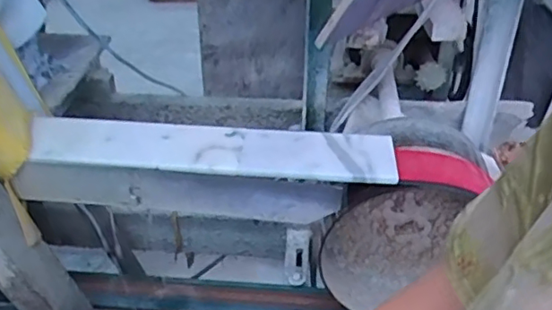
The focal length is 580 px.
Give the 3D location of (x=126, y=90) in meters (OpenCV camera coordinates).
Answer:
(-0.363, -0.158, 1.408)

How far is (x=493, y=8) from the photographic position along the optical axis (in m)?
1.163

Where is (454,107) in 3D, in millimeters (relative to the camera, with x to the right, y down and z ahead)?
(402, -108, 1301)

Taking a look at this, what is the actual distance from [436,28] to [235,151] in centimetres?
62.5

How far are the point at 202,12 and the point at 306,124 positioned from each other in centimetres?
44.6

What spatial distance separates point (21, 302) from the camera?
786 mm

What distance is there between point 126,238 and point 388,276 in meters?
0.507

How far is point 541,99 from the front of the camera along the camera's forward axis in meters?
1.573

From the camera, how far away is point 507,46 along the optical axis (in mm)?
1191

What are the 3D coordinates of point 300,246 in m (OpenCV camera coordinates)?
(0.046, 0.172, 1.082)

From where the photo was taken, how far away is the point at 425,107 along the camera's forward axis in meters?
1.281

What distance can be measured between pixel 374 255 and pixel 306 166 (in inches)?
9.91

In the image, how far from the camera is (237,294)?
3.056ft

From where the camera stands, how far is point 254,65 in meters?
1.611

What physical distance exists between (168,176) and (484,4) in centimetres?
103.6

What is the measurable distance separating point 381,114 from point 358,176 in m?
0.549

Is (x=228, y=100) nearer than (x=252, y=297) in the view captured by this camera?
No

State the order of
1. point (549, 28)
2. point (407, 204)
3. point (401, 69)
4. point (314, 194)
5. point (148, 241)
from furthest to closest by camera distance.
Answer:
1. point (549, 28)
2. point (401, 69)
3. point (148, 241)
4. point (407, 204)
5. point (314, 194)

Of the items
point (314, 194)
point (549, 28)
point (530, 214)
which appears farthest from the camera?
point (549, 28)

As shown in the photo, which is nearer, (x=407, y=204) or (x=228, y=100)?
(x=407, y=204)

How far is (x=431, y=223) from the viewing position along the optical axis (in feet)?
2.853

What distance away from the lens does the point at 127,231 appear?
1.100 meters

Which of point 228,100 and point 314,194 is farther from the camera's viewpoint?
point 228,100
